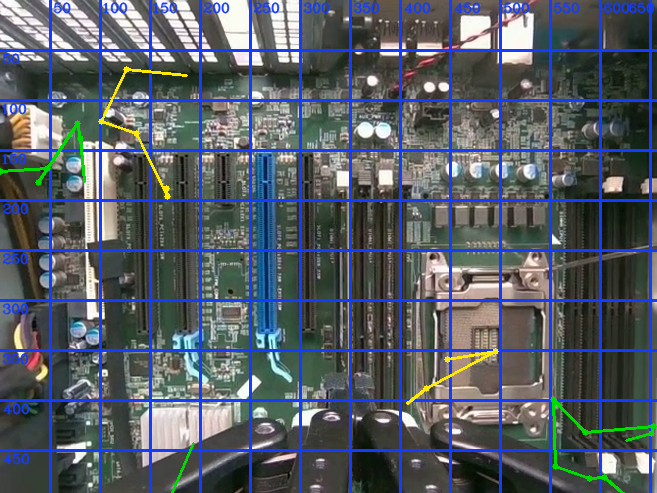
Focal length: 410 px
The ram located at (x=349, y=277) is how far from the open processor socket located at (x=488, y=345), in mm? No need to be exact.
84 mm
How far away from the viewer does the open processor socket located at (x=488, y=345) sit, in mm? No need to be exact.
217 mm
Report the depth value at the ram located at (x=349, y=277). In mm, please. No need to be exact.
209 mm
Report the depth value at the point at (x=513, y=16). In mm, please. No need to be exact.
182 mm
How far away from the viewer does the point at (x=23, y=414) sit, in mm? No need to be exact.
181 mm
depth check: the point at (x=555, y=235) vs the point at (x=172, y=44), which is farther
the point at (x=555, y=235)
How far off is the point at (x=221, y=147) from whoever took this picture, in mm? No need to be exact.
208 mm
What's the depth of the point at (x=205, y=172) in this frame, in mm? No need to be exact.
209 mm
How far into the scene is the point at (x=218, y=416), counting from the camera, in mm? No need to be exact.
205 mm
